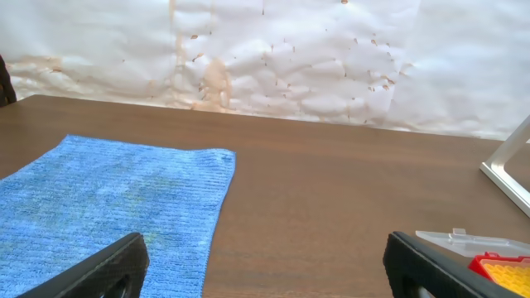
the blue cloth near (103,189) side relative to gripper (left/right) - left
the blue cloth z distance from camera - 359 mm
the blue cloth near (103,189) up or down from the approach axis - down
